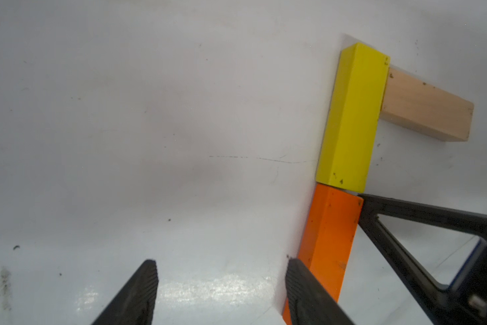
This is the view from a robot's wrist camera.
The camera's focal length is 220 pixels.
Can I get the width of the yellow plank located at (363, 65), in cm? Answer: I'd estimate 3.1 cm.
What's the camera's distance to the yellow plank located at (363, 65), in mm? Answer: About 145 mm from the camera.
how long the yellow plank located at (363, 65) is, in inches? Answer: I'd say 3.4 in.
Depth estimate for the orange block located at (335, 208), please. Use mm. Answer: Roughly 144 mm.
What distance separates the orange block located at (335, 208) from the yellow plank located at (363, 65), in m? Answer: It comes to 0.089 m.
